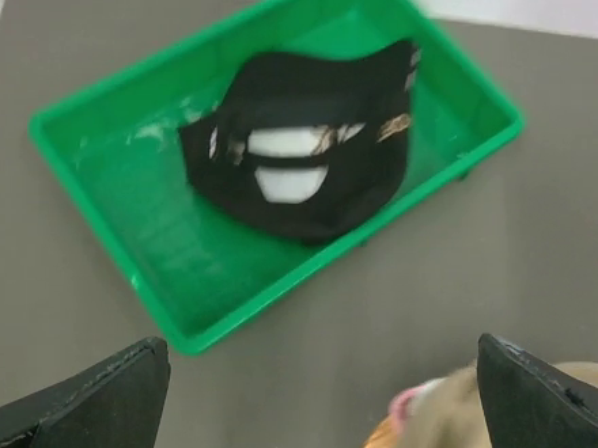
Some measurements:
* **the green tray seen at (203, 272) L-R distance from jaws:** left: 103 millimetres
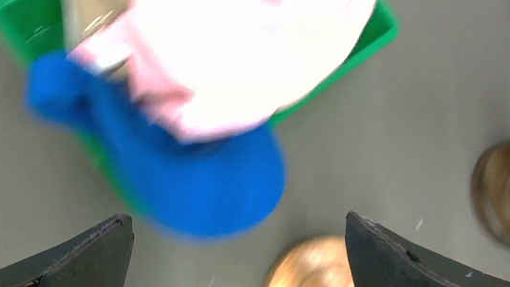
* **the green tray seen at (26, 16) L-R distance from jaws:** left: 206 millimetres
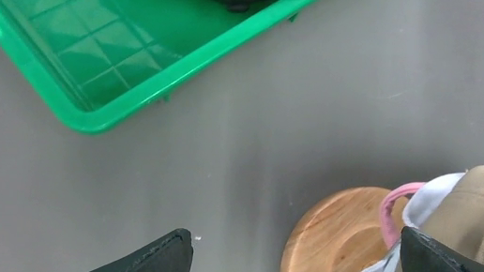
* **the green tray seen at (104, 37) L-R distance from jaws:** left: 139 millimetres
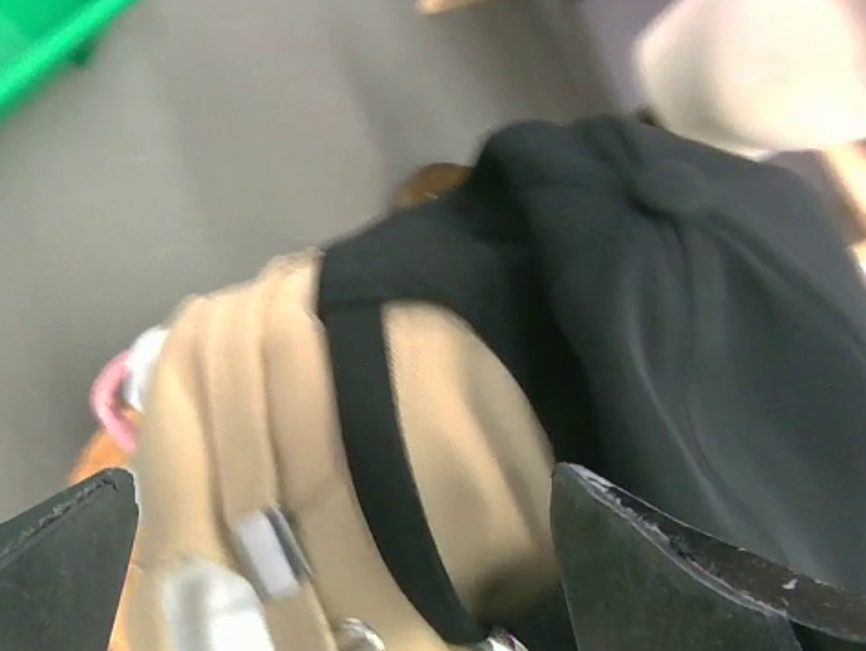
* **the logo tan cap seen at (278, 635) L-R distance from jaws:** left: 16 millimetres
